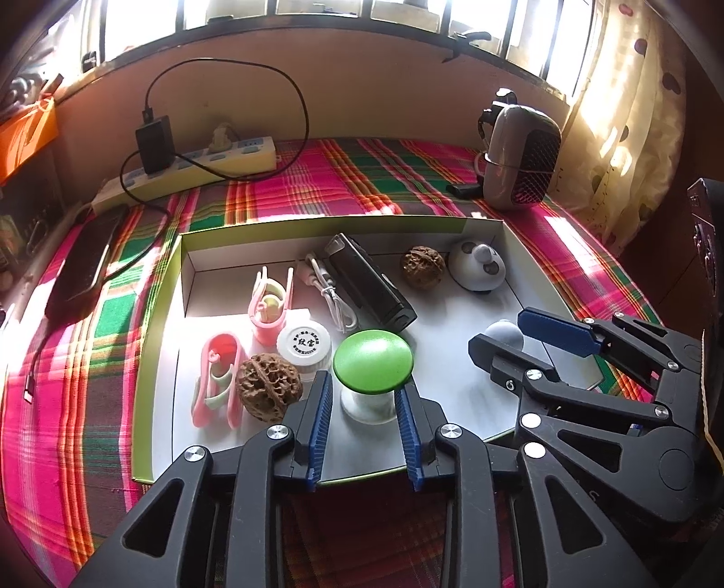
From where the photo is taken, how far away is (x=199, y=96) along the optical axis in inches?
10.44

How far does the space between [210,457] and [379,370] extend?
7.1 cm

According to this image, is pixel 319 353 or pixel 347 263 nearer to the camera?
pixel 319 353

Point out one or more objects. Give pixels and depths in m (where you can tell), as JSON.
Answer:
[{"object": "dark phone", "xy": [86, 267]}, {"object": "white dome", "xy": [478, 269], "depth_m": 0.183}, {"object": "white lidded jar", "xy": [303, 346], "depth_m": 0.129}, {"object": "power strip", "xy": [205, 159], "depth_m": 0.262}, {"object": "green-capped knob", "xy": [373, 360], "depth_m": 0.113}, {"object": "white cable", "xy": [331, 294]}]

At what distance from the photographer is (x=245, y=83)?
0.279 m

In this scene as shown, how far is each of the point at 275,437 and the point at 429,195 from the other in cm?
28.3

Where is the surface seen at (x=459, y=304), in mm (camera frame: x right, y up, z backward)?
(66, 2, -183)

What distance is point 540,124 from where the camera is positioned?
204 mm

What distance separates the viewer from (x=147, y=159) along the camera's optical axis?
226 millimetres

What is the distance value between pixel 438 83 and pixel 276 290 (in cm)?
45.9

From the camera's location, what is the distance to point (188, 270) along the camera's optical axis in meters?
0.160

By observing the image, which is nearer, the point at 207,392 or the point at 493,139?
the point at 207,392

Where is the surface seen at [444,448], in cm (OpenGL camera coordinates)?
(2.5, -4.2, -7.3)

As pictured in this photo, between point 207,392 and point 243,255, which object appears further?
point 243,255

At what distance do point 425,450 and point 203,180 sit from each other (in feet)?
1.103

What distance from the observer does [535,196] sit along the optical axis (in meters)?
0.277

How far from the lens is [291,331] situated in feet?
0.438

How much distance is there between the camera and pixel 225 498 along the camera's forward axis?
0.062 m
